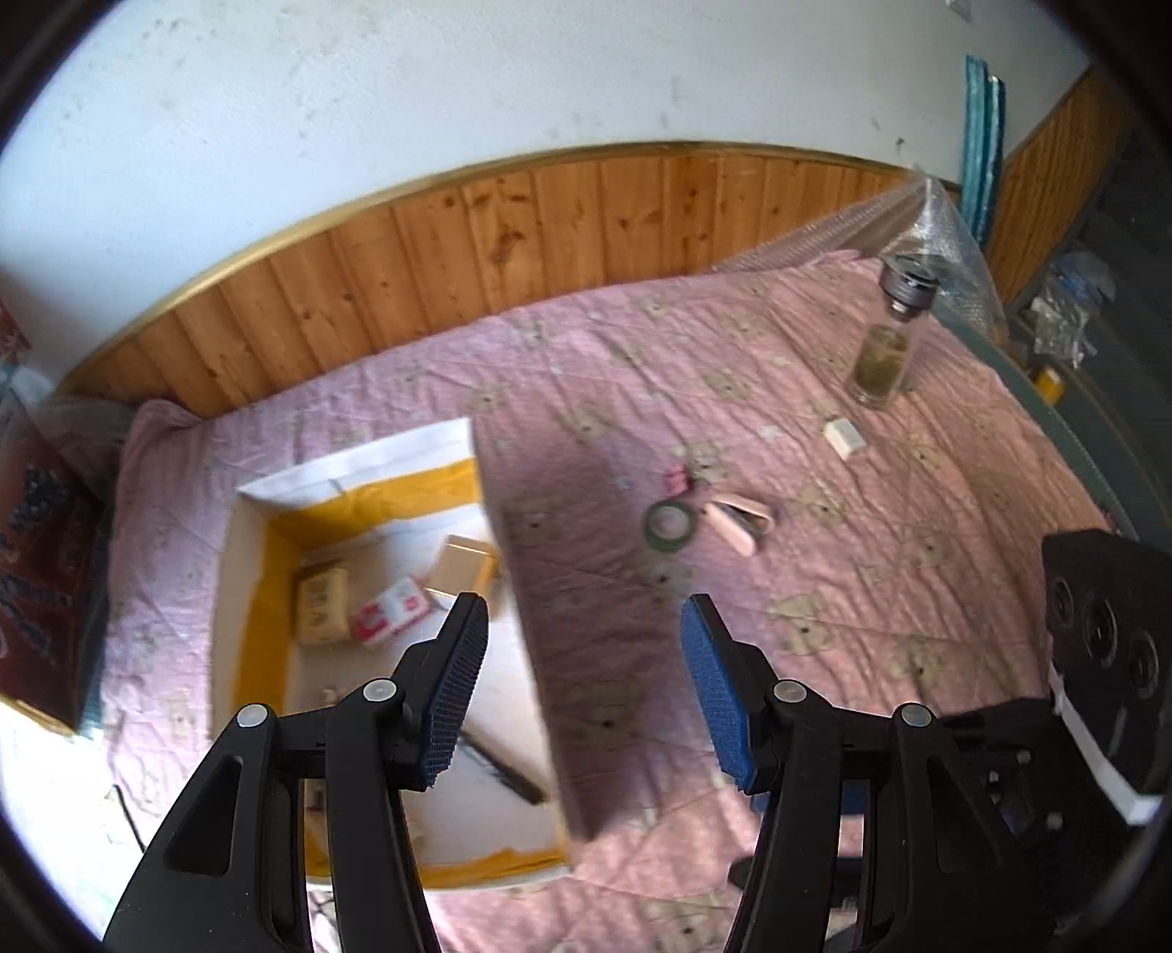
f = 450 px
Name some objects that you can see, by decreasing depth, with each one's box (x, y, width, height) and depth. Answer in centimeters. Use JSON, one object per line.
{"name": "white eraser", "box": [823, 418, 44, 42], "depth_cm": 42.3}
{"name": "small pink object", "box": [665, 463, 25, 34], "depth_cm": 41.9}
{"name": "green tape roll", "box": [643, 500, 55, 52], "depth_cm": 39.3}
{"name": "white cardboard box", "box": [212, 419, 357, 469], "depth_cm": 37.7}
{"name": "pink stapler", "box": [702, 493, 74, 64], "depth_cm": 37.4}
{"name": "small pink object", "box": [351, 577, 81, 67], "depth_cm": 35.3}
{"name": "yellow soap bar", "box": [295, 563, 54, 81], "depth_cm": 34.9}
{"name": "glass water bottle", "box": [847, 255, 91, 154], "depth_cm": 34.1}
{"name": "yellow soap bar", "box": [426, 535, 71, 69], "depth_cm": 33.9}
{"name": "black pen", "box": [458, 730, 90, 76], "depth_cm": 27.0}

